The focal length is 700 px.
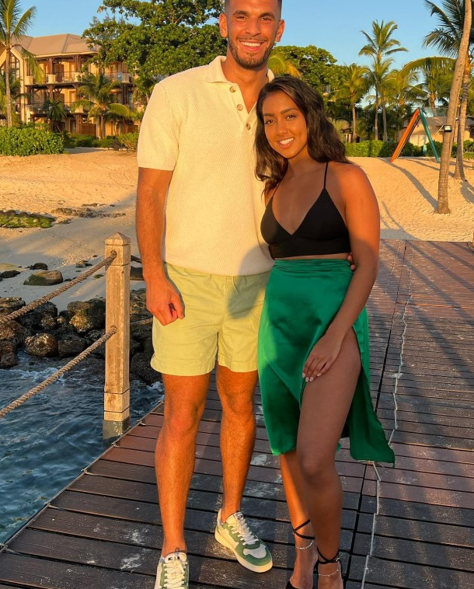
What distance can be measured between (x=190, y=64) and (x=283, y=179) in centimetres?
3683

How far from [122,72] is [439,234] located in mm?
31675

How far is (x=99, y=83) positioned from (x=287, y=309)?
138 feet

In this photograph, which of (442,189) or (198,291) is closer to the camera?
(198,291)

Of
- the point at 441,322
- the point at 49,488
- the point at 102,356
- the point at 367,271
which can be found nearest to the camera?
the point at 367,271

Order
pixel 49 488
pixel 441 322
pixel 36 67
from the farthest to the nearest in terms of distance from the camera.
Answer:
pixel 36 67, pixel 441 322, pixel 49 488

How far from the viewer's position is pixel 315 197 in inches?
91.7

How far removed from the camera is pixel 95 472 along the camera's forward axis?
364cm

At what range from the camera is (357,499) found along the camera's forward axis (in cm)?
339

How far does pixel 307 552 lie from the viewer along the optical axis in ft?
8.19

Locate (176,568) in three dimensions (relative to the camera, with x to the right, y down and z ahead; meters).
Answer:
(-0.22, 0.97, 2.48)

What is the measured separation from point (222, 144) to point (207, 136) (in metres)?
0.06

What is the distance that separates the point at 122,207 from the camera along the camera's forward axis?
23380 mm

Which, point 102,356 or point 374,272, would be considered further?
point 102,356

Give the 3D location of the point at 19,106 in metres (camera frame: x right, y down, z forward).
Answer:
(-15.18, -13.12, 49.53)

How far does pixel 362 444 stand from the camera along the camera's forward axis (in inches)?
92.5

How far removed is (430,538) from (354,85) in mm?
43461

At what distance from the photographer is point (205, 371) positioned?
2.57m

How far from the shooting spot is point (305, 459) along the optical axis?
7.13ft

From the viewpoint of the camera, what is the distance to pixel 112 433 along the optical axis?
175 inches

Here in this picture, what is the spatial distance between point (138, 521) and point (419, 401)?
2.61 meters

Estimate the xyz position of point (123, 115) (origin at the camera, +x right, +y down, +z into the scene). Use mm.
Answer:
(-6548, -10377, 40955)
